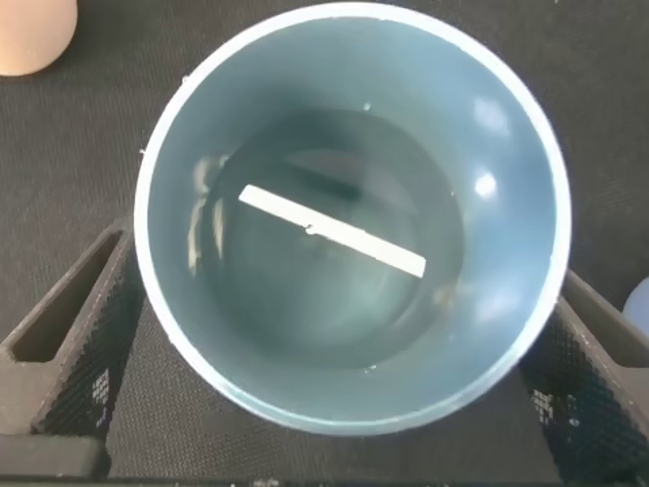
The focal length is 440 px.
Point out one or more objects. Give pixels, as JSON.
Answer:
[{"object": "teal cup", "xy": [350, 215]}]

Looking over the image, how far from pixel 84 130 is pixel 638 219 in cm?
22.7

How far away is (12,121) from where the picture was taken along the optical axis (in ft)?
0.556

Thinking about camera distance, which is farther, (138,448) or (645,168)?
(645,168)

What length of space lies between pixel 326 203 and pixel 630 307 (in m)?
0.122

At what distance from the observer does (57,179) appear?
0.169 m

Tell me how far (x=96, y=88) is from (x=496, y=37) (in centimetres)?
16.8

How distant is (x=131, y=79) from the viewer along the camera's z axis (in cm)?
17.5

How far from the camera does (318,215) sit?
0.478 feet

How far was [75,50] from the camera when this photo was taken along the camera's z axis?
0.175 metres

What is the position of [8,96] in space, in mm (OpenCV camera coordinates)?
(-131, -61, 170)

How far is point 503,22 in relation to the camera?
19.1 cm

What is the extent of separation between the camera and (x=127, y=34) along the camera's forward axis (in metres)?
0.177

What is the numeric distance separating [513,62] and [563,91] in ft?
0.078

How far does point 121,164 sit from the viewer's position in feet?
0.561

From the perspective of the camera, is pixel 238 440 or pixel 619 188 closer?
pixel 238 440

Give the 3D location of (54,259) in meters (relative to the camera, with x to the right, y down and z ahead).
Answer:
(-0.108, 0.006, 0.166)
